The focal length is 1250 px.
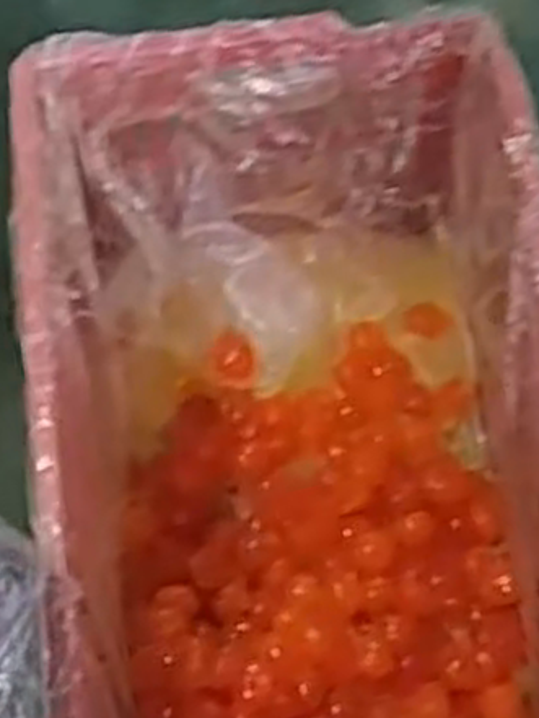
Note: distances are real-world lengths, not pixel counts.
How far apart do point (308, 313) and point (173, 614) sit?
23.6 cm

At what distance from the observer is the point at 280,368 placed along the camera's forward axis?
2.907ft

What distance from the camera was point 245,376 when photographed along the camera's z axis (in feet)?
2.91

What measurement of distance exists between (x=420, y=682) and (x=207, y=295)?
0.31 metres

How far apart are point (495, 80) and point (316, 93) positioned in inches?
4.20

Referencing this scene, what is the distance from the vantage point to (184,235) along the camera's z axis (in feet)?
2.77

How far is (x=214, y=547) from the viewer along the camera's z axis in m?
0.83

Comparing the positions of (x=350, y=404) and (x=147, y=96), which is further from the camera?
(x=350, y=404)

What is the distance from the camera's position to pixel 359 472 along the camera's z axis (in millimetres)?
853

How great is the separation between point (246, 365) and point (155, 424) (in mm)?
79

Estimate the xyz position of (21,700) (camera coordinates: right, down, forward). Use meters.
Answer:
(-0.117, 0.161, 0.572)

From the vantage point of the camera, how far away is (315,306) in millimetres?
886

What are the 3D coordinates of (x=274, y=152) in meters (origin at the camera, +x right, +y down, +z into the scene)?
(0.003, -0.127, 0.791)

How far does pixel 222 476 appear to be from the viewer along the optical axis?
0.85 metres

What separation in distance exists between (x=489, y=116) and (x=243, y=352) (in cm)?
24.3

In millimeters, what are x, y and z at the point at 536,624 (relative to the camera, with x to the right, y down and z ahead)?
(165, 165, 764)

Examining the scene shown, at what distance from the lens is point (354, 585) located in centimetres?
81.8

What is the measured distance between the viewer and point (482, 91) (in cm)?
75.2

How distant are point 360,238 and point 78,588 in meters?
0.34
